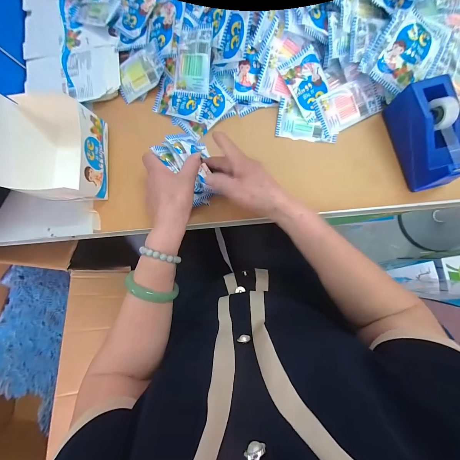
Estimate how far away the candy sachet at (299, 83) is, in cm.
37.6
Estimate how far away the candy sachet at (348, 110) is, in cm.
37.7
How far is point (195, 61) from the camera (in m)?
0.37
